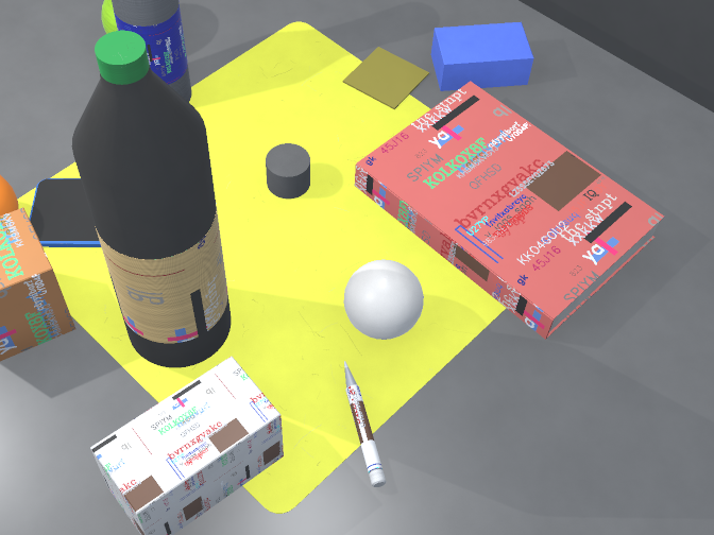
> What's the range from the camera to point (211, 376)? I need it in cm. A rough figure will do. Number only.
72
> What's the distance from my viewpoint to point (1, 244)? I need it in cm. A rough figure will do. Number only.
76
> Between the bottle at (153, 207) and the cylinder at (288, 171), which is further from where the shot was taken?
cylinder
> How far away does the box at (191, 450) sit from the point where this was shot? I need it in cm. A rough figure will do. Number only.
69
